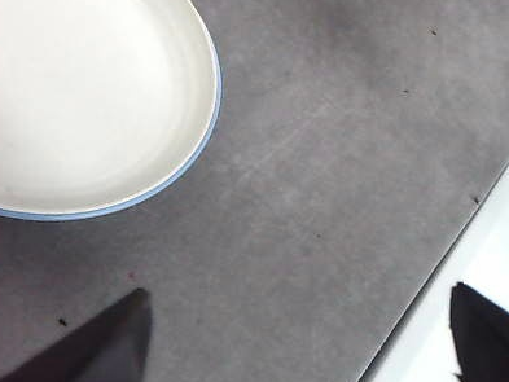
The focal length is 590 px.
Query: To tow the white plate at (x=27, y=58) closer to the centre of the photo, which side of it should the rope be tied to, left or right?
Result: right
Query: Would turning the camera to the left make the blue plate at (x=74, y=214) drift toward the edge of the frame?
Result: no
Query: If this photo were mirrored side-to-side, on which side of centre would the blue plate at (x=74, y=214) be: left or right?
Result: right
